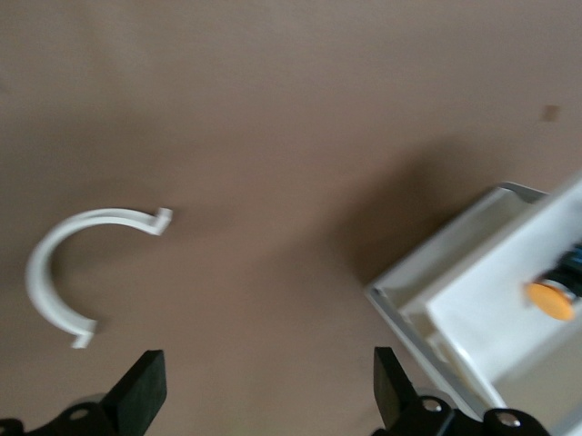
In this image, the white curved clip sits on the gripper's left.
To be in line with the orange-yellow button, the fingertips should slide 0.30 metres right.
For the fingertips to be even with the white curved clip, the arm must advance 0.22 metres.
Moving straight along its axis, the tool tip reaches the level of the orange-yellow button after 0.23 metres.
